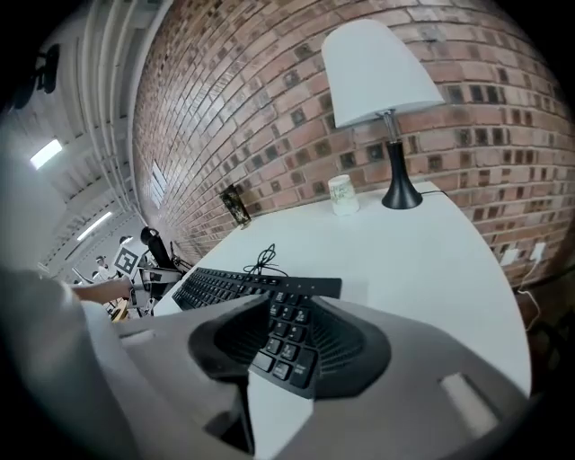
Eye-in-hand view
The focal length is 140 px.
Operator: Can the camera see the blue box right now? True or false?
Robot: false
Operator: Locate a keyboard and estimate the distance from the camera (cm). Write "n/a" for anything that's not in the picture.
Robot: column 225, row 282, 24.9 centimeters
